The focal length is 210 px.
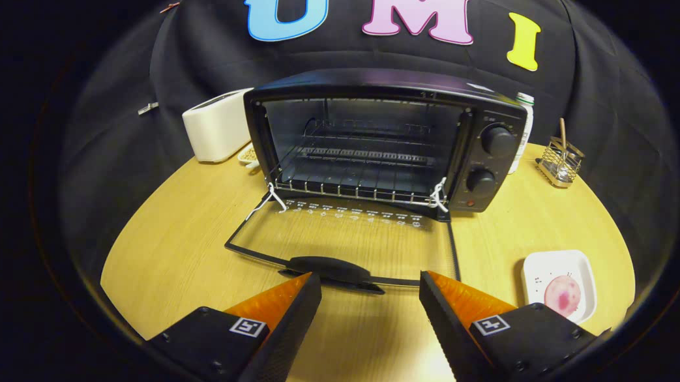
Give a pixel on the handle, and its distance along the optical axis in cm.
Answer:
(332, 269), 18.8 cm

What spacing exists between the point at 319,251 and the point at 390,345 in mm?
157

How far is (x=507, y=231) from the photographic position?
24.2cm

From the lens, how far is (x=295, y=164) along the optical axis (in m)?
0.34

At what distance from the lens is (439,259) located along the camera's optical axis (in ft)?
0.76

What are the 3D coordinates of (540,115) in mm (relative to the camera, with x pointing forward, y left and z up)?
(523, -795, 362)

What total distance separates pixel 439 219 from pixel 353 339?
0.632 feet

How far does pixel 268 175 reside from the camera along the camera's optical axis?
29.3 centimetres

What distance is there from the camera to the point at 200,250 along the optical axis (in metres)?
0.27

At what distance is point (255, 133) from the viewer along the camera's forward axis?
25.4 centimetres

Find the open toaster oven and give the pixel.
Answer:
(384,142)

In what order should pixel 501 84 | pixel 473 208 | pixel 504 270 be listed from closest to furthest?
pixel 504 270, pixel 473 208, pixel 501 84

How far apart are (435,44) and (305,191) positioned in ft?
2.07

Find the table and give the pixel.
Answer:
(166, 233)

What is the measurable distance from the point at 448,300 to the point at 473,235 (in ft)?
0.67

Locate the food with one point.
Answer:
(562,294)

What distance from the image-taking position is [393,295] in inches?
7.98

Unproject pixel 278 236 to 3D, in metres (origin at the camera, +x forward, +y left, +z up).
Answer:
(0.283, 0.087, -0.072)

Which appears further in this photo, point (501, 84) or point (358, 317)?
point (501, 84)

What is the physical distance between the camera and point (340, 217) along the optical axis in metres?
0.30

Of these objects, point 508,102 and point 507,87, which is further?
point 507,87
